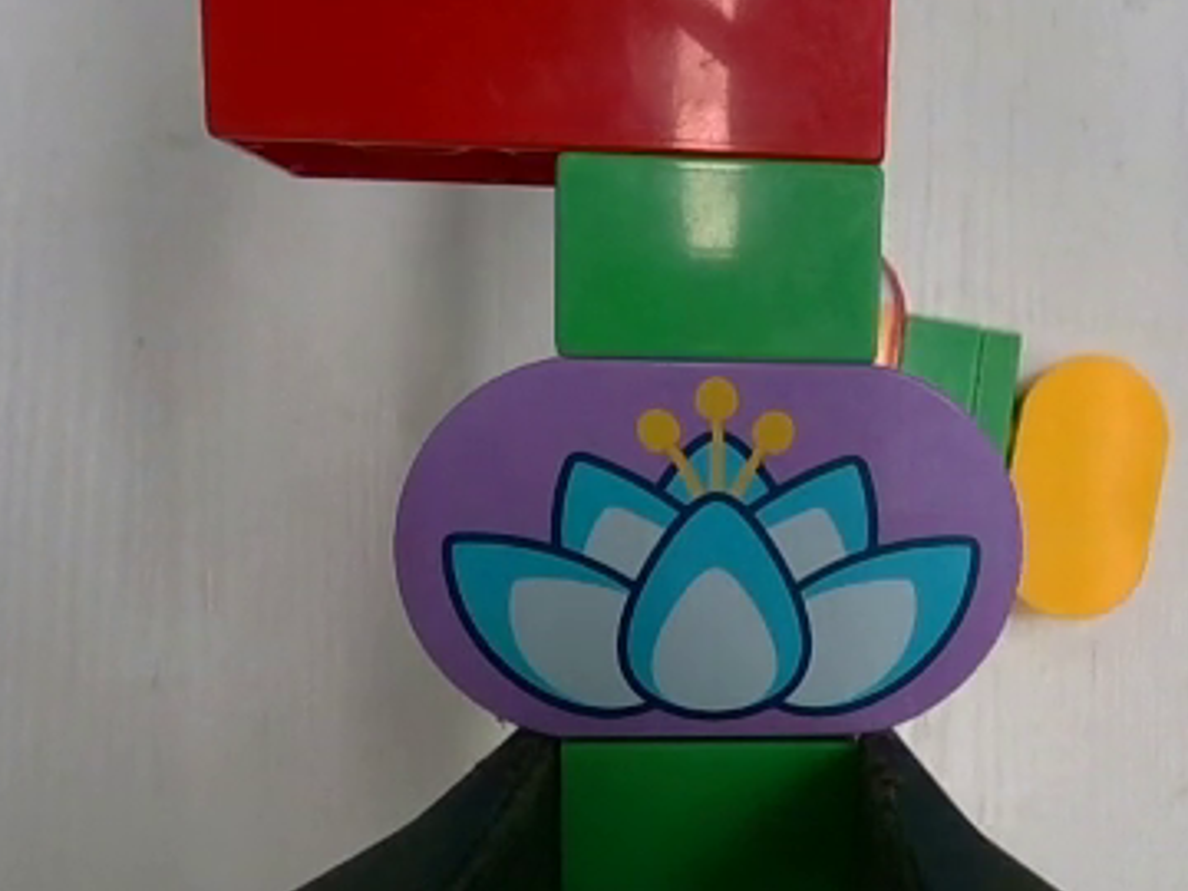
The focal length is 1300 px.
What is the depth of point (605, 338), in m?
0.125
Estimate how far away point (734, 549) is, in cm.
12.9
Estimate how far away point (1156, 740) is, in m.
0.345
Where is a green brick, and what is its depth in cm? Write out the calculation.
Location: (688, 259)
Opposite edges: (555, 255), (878, 261)
Span in the image = sqrt((878 - 555)^2 + (261 - 255)^2) = 323 px
Actual span ≈ 3.1 cm
Depth = focal length * actual span / span in the image = 1300 * 3.1 / 323 = 12.5 cm
